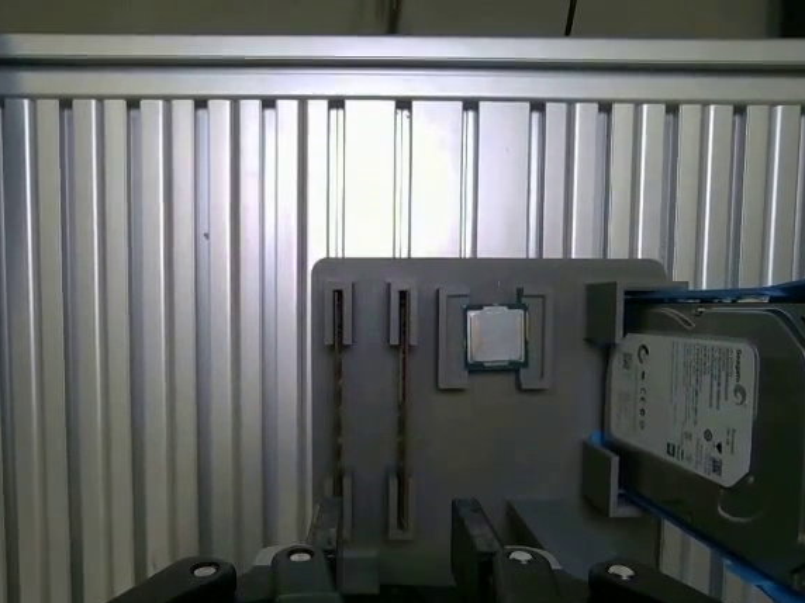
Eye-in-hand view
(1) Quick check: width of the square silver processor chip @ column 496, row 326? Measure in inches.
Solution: approximately 1.3 in
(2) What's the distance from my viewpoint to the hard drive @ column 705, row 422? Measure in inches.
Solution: approximately 9.2 in
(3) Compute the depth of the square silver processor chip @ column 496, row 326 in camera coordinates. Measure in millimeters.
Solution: approximately 311 mm
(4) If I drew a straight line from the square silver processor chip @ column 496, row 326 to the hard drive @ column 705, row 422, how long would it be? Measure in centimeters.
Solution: approximately 11.3 cm
